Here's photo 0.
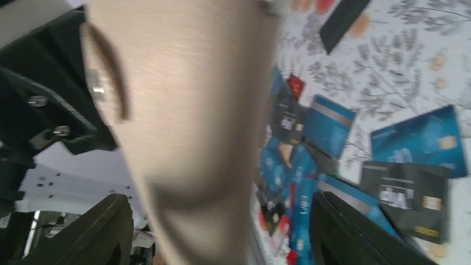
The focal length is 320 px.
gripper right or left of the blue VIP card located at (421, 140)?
Left.
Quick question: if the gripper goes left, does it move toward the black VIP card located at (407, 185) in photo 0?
No.
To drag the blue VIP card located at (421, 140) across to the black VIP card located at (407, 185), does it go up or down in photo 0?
Down.
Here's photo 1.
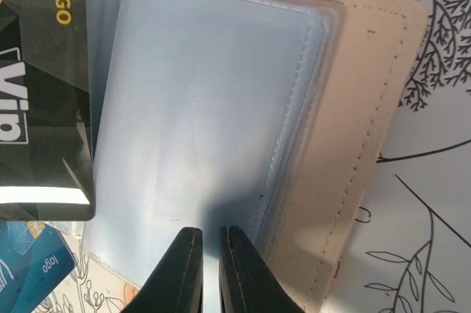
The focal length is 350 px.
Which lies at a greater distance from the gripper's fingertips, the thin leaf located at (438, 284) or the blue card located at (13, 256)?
The blue card.
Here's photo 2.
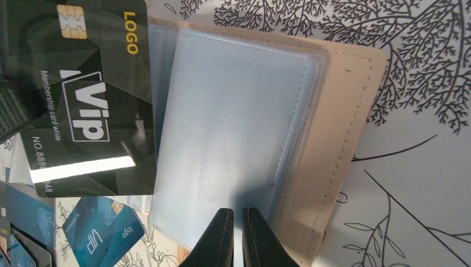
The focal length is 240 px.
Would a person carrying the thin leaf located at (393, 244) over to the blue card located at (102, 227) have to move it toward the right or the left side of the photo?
Left.
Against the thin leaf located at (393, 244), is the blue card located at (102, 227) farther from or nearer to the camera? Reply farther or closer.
Farther.
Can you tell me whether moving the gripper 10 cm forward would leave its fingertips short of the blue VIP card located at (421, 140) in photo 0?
Yes.
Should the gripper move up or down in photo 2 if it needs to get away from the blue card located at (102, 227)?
Up.
